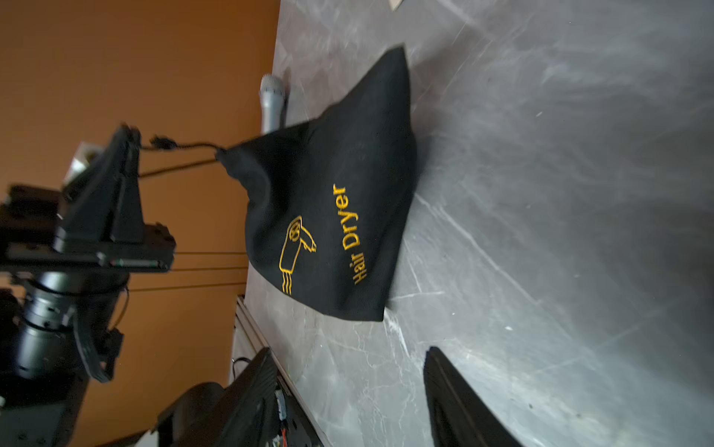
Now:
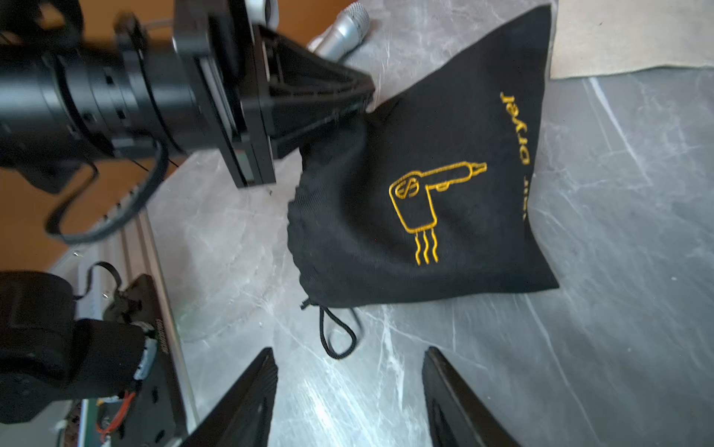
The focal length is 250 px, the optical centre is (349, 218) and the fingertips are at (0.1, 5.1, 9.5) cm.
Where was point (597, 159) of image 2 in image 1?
[449, 53]
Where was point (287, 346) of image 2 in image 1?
[338, 351]
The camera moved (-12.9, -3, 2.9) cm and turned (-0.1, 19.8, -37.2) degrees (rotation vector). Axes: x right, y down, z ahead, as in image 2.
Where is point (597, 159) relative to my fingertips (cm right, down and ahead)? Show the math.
In image 1: (449, 53)
Lens distortion: small
Corrected for the turn = (449, 53) rotated by (0.1, -19.8, 37.2) degrees = (431, 130)
Disparity in x = 431 - 597 = -166 px
Pixels from centre = 431 - 349 = 82 px
Depth = (focal length * move right - pixels from centre * move ahead) / disparity = (250 * (-12.9) - 82 * 2.9) / (-166) = (-3225 - 237.8) / (-166) = -3462.8 / (-166) = 20.9 cm
Right of the camera: about 20.9 cm
Down from the camera: about -4.5 cm
Offset = (right, down, depth) - fingertips = (20.9, -4.5, 20.9) - (0.1, 5.1, 9.5) = (20.8, -9.6, 11.4) cm
Is that point where the fingertips would close? no
